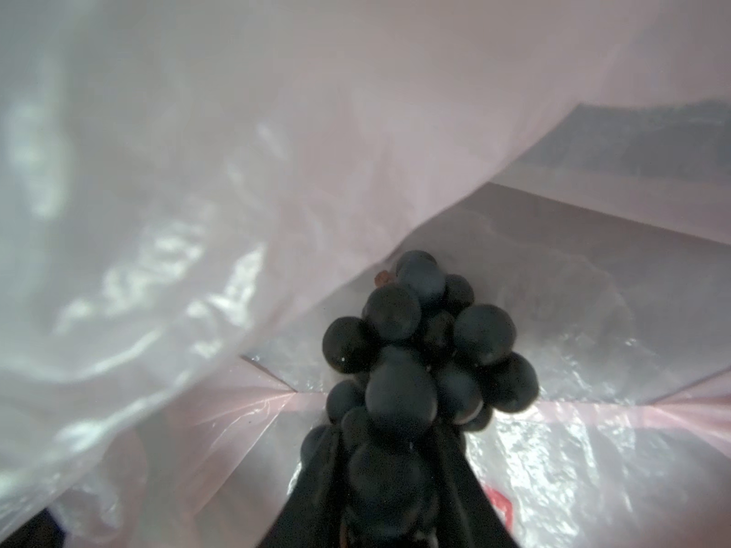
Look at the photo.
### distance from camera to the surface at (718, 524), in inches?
4.3 in

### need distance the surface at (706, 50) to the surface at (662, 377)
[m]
0.114 m

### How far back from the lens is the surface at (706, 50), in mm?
100 mm

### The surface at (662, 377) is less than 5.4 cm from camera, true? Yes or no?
no

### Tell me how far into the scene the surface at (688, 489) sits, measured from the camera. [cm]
11.1 cm

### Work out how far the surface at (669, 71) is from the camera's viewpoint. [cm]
10.4 cm

